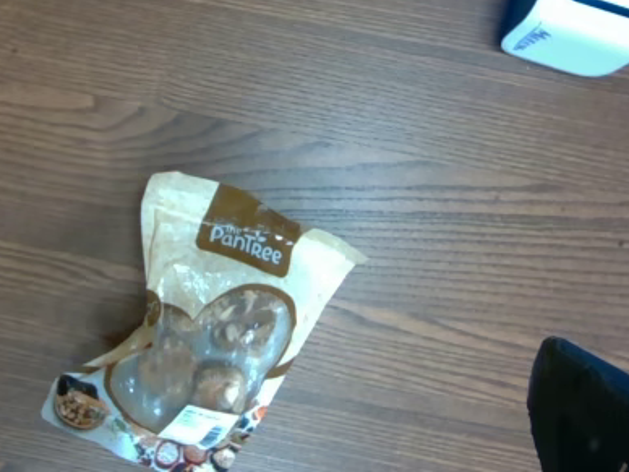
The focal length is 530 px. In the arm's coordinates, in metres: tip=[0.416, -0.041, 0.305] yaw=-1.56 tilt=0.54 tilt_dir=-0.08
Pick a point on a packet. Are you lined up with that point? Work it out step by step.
Packet: pixel (167, 399)
Where the gripper would land: (222, 263)
Error right in the picture ~ -0.035 m
Error up in the picture ~ -0.087 m
Picture right, in the arm's axes = (cos(yaw), sin(yaw)) = (cos(-1.56), sin(-1.56)) = (0.011, -1.000)
Picture up, in the arm's axes = (-sin(yaw), cos(yaw)) = (1.000, 0.011)
Move = error right * picture right + error up * picture up = -0.035 * (0.011, -1.000) + (-0.087) * (1.000, 0.011) = (-0.087, 0.034) m
Goal = tip + move = (0.416, -0.041) + (-0.087, 0.034) = (0.329, -0.007) m
Distance to move = sqrt((-0.087)**2 + 0.034**2) = 0.093 m
Lined up (within 0.02 m)? 0.093 >= 0.02, so no
